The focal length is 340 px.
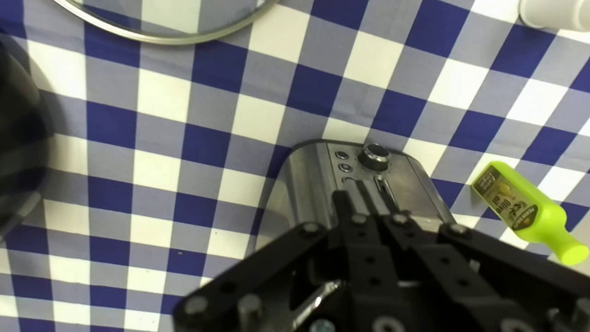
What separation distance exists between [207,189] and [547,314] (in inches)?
12.35

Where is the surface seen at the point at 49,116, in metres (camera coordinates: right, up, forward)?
(-0.222, 0.045, 0.304)

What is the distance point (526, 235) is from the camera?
0.304 meters

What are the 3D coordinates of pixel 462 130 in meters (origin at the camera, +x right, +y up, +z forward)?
(0.170, 0.037, 0.346)

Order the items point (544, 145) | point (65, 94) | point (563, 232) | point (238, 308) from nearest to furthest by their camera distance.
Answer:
point (238, 308), point (563, 232), point (65, 94), point (544, 145)

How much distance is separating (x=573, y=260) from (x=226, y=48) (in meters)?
0.332

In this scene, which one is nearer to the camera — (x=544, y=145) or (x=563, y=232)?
(x=563, y=232)

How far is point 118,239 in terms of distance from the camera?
0.390 metres

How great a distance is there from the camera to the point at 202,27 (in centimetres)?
28.0

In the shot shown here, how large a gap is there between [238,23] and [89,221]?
0.273 m

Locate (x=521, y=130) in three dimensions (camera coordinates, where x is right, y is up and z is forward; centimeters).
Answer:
(23.3, 3.8, 35.0)

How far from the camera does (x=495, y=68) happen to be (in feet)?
1.031

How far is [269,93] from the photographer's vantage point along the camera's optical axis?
31.3 cm

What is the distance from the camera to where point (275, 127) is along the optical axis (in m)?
0.330

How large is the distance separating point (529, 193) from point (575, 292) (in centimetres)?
25.7

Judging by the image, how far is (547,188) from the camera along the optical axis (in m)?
0.391

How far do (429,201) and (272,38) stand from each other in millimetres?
189

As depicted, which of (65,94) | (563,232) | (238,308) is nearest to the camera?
(238,308)

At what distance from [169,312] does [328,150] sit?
13.13 inches

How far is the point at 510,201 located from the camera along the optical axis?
1.066 ft

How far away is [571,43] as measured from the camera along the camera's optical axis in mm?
307

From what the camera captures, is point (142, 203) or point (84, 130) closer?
point (84, 130)
